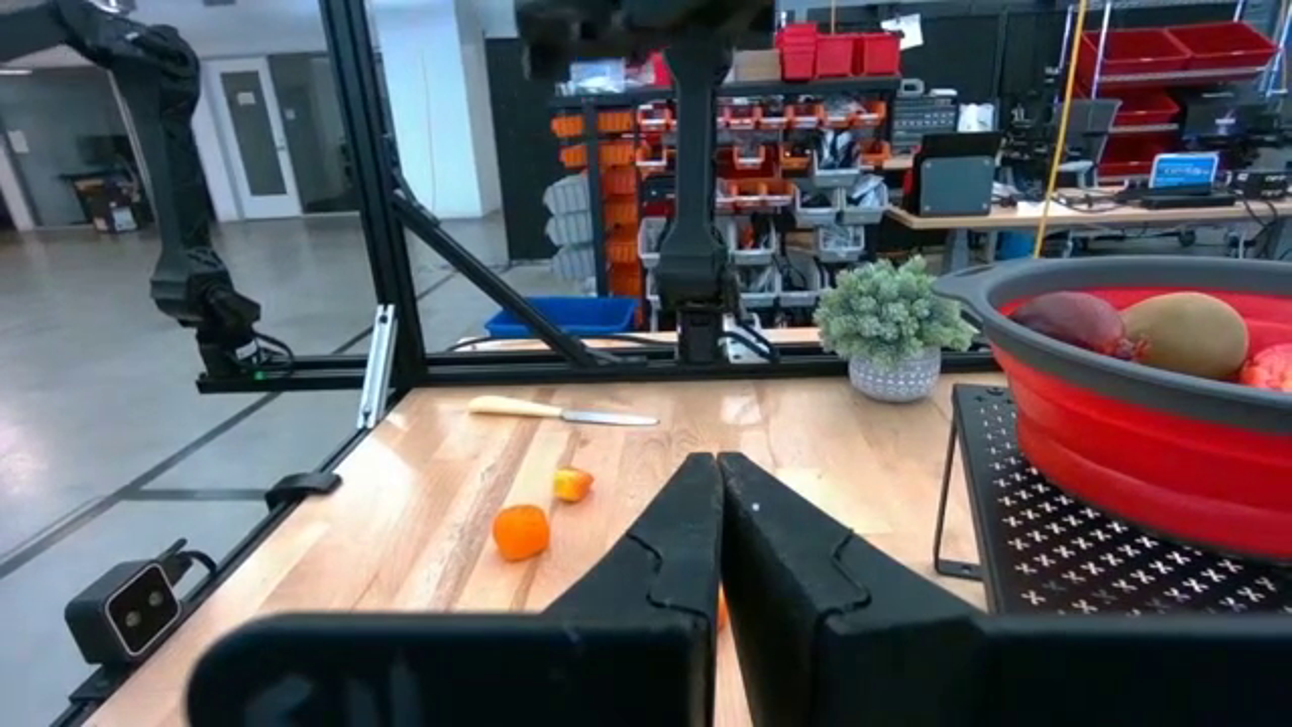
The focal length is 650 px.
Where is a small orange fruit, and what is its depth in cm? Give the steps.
Position in the image: (521, 534)
Edge pixels: (495, 538), (548, 525)
Span in pixels = √((548 − 495)² + (538 − 525)²) = 55 px
True span ≈ 4.0 cm
Depth = focal length × true span ÷ span in pixels = 650 × 4.0 ÷ 55 = 47.3 cm
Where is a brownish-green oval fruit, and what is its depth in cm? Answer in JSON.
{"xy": [1192, 330], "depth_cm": 28.1}
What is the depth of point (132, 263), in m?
5.441
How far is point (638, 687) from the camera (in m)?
0.035
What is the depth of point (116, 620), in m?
0.387
